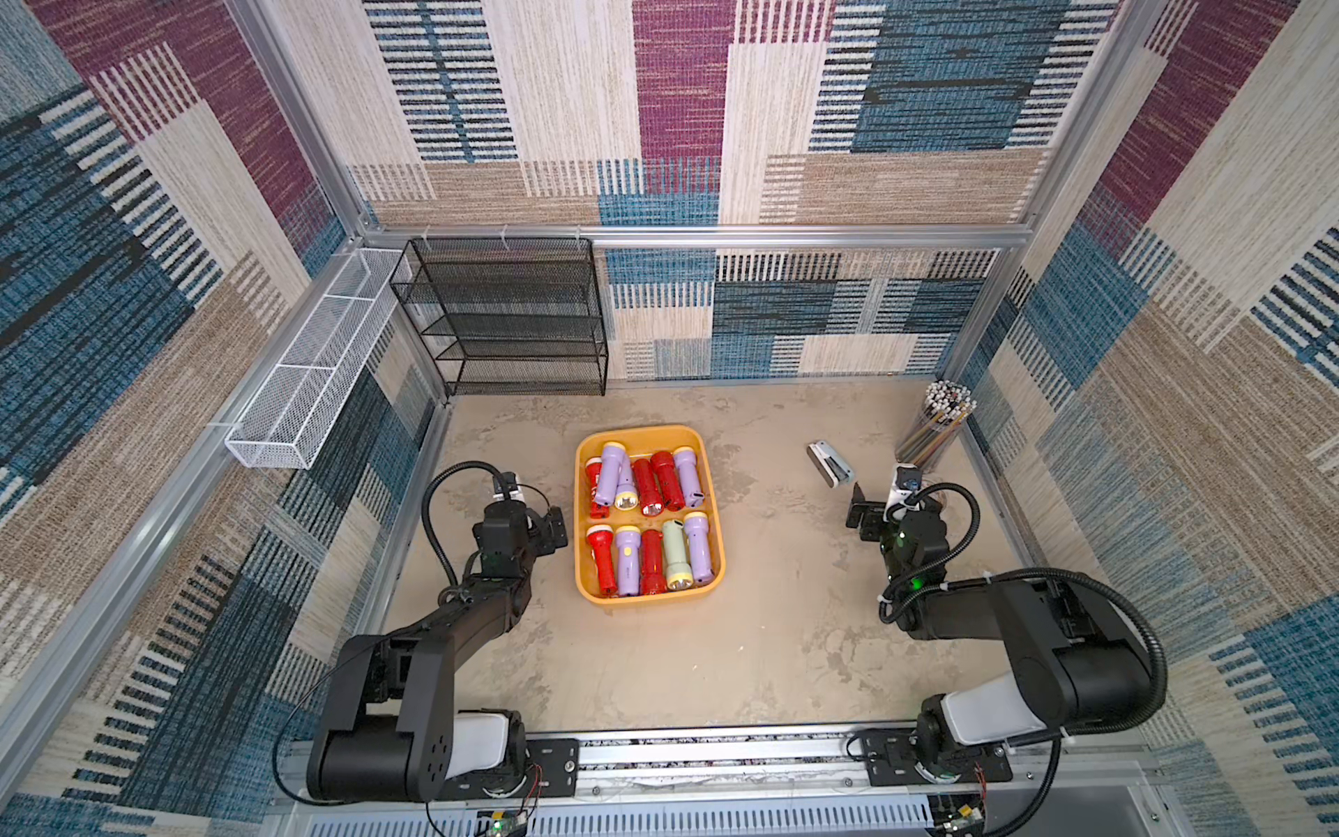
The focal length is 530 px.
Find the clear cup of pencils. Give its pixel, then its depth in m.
(948, 404), 0.928 m
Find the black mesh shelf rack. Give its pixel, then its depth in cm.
(502, 317), 111.3 cm
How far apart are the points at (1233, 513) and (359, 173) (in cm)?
132.2
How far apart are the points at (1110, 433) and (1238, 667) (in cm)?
32.9
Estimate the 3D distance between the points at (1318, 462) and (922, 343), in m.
0.704
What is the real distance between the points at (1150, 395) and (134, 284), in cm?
124.4
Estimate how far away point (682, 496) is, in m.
0.999
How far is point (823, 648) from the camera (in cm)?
85.2
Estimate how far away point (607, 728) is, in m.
0.784
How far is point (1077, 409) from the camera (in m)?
0.869
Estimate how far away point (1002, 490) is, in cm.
107.7
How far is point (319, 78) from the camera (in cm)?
76.9
